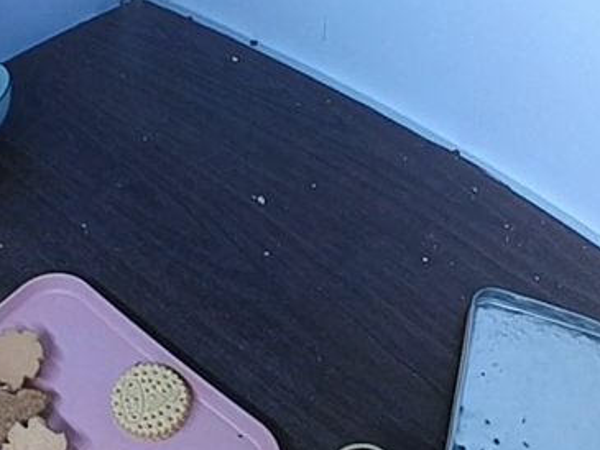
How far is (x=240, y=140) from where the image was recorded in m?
0.496

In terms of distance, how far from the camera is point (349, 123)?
0.532 m

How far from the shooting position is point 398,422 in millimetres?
335

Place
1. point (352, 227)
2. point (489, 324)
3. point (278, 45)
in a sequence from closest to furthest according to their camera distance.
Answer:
1. point (489, 324)
2. point (352, 227)
3. point (278, 45)

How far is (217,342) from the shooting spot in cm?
35.9

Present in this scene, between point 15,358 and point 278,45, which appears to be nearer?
point 15,358

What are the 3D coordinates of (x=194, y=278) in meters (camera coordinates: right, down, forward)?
(-0.075, 0.038, 0.391)

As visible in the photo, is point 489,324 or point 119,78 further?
point 119,78

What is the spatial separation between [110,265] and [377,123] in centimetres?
28.8

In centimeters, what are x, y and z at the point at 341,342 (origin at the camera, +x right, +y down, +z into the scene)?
(2.8, 7.9, 37.0)

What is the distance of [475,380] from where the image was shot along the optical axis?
35.5cm

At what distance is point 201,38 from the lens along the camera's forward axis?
61.4 cm

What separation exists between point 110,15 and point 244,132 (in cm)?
29.0

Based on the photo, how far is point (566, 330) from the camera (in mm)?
394

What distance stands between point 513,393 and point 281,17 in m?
0.459

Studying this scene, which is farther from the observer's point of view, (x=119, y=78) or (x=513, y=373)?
(x=119, y=78)

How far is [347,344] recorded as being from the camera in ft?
1.212

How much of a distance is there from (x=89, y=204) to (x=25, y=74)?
0.742 ft

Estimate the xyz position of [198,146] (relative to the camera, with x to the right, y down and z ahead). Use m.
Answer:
(-0.090, -0.069, 0.486)

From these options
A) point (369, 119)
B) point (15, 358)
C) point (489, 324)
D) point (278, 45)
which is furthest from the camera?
point (278, 45)

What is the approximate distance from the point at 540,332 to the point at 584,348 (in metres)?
0.041

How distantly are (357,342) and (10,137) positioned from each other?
14.37 inches

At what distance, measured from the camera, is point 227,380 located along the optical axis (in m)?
0.342
